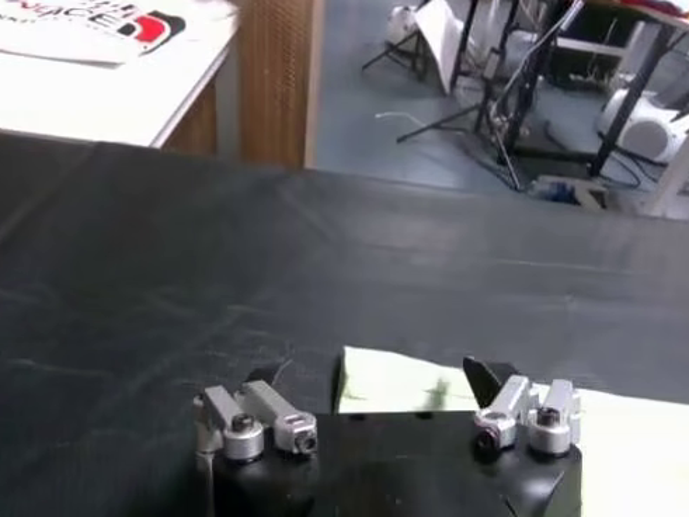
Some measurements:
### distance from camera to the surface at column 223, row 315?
Around 9.9 inches.

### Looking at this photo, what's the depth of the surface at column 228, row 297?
Around 10.4 inches.

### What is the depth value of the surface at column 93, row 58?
Around 19.4 inches.

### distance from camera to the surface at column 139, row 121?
Around 17.1 inches.

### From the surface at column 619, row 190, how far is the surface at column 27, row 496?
Around 96.0 inches.

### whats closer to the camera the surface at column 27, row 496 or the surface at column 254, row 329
The surface at column 27, row 496.

